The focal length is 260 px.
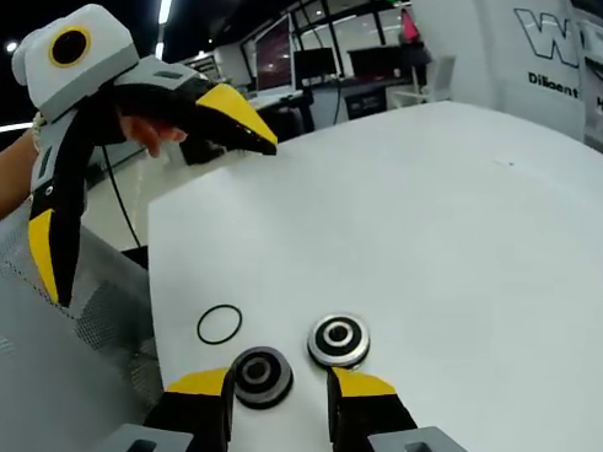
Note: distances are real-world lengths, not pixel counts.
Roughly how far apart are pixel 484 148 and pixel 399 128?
0.23 metres

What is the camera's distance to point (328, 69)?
246.2 centimetres

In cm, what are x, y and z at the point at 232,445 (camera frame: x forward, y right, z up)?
(11.7, -4.1, -13.9)

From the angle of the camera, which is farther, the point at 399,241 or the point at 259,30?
the point at 259,30

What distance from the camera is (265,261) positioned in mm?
269

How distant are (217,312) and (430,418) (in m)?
0.20

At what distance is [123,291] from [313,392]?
10.02 inches

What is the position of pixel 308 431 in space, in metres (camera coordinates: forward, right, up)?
(0.122, 0.007, -0.125)

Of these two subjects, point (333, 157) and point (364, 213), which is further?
point (333, 157)

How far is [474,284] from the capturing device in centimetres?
18.7

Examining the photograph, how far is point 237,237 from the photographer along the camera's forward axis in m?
0.32

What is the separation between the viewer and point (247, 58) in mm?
4731

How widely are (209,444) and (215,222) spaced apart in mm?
335

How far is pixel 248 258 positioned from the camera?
0.28m

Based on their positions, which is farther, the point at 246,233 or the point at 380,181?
the point at 380,181

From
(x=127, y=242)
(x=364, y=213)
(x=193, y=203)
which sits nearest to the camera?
(x=364, y=213)

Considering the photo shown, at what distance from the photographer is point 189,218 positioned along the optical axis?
397 mm

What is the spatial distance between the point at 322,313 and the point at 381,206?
16.8 cm

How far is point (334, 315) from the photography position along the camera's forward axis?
6.92 inches

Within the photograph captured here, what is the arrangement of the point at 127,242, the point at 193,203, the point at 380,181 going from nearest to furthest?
the point at 380,181 → the point at 193,203 → the point at 127,242

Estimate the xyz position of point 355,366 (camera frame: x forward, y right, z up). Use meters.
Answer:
(0.154, 0.038, -0.093)

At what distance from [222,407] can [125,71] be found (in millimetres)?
195

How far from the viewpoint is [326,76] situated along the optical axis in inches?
97.86
